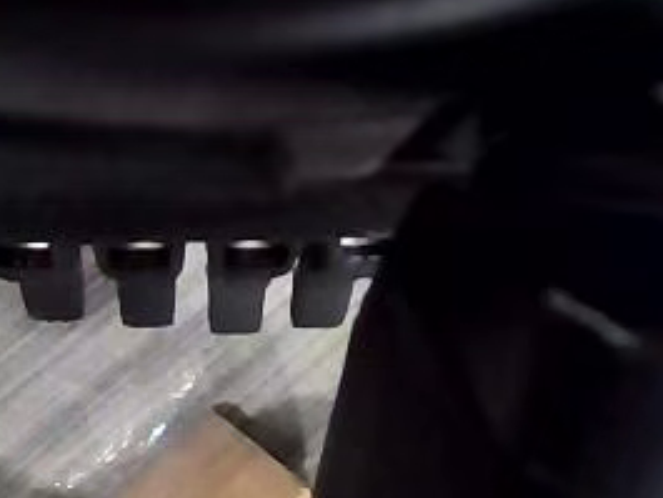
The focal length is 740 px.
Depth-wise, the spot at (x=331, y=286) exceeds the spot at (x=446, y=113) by 0.071 m.
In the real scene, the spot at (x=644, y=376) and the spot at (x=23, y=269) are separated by 0.103 m, point to point.
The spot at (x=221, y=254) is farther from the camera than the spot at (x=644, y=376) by 0.077 m.
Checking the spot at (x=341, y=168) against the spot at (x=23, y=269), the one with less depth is the spot at (x=341, y=168).
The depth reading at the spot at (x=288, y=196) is 0.074 m.
